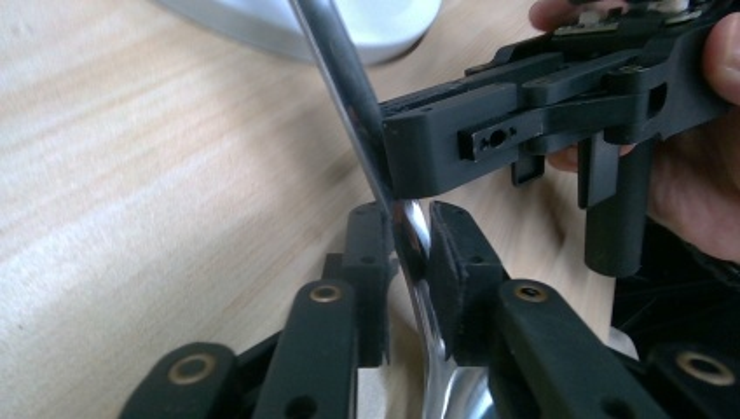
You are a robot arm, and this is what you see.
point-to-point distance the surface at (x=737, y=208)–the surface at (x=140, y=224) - 8 inches
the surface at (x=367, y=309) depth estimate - 3 inches
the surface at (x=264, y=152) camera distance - 4 inches
